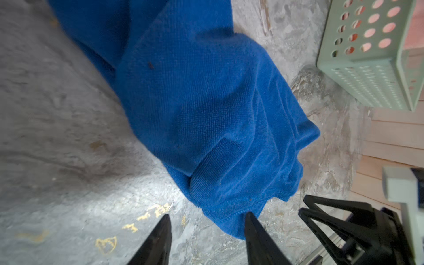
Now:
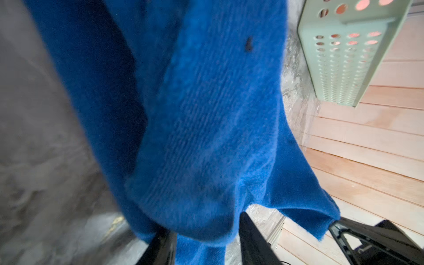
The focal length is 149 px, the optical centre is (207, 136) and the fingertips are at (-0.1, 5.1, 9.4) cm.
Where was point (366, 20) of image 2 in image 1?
[369, 59]
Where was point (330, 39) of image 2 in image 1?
[346, 69]
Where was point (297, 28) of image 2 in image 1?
[316, 64]
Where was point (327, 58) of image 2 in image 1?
[352, 79]
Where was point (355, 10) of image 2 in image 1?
[360, 51]
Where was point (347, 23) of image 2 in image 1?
[355, 61]
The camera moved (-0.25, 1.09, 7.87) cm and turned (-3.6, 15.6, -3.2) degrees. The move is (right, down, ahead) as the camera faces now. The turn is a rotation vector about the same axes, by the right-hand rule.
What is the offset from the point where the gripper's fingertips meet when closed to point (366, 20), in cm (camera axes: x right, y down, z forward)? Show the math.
In image 1: (369, 59)
Lens distortion: small
Without the rotation = (369, 59) rotated by (3.6, -15.6, 3.2) degrees = (306, 71)
Shift in x = 306 - 366 = -60 px
Pixels from centre = 306 - 207 = 99 px
Depth = (focal length * move right - pixels from centre * move ahead) / shift = (149 * (-0.25) - 99 * 7.87) / (-60) = (-37.25 - 779.13) / (-60) = -816.38 / (-60) = 13.6 cm
Right of the camera ≈ 14.5 cm
Down from the camera ≈ -9.9 cm
From the fingertips = (right, down, depth) - fingertips = (14.5, -9.9, 13.6) - (-0.1, 5.1, 9.4) = (14.6, -15.0, 4.2) cm
Between the fingers? no
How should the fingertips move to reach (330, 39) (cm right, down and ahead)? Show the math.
In image 1: (346, 69)
Lens distortion: small
Without the rotation = (346, 69) rotated by (3.6, -15.6, 3.2) degrees = (290, 77)
Shift in x = 290 - 330 = -40 px
Pixels from centre = 290 - 207 = 83 px
Depth = (focal length * move right - pixels from centre * move ahead) / shift = (149 * (-0.25) - 83 * 7.87) / (-40) = (-37.25 - 653.21) / (-40) = -690.46 / (-40) = 17.3 cm
Right of the camera ≈ 14.3 cm
Down from the camera ≈ -10.6 cm
From the fingertips = (right, down, depth) - fingertips = (14.3, -10.6, 17.3) - (-0.1, 5.1, 9.4) = (14.4, -15.7, 7.9) cm
Between the fingers? no
